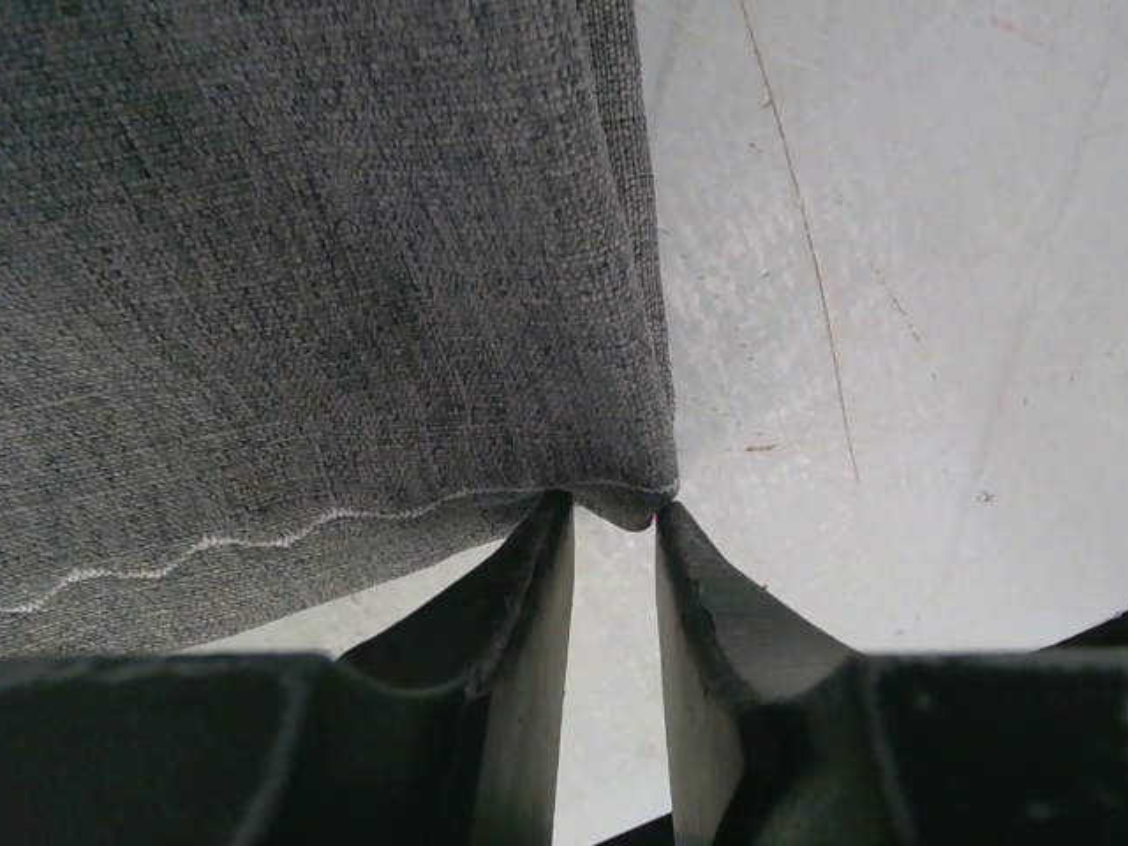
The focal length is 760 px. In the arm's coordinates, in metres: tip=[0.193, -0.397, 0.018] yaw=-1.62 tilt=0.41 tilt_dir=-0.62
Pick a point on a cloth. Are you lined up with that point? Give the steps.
Cloth: pixel (267, 318)
Going straight down, the gripper lands at: (610, 510)
Gap right in the picture ≈ -0.054 m
Gap up in the picture ≈ 0.046 m
Picture right, in the arm's axes = (cos(yaw), sin(yaw)) = (cos(-1.62), sin(-1.62)) = (-0.049, -0.999)
Picture up, in the arm's axes = (-sin(yaw), cos(yaw)) = (0.999, -0.049)
Move = gap right × picture right + gap up × picture up = -0.054 × (-0.049, -0.999) + 0.046 × (0.999, -0.049) = (0.049, 0.052) m
Target = tip + move = (0.193, -0.397) + (0.049, 0.052) = (0.242, -0.345) m
Length of the move = √(0.049² + 0.052²) = 0.071 m
Lined up (within 0.02 m)? 0.071 ≥ 0.02, so no
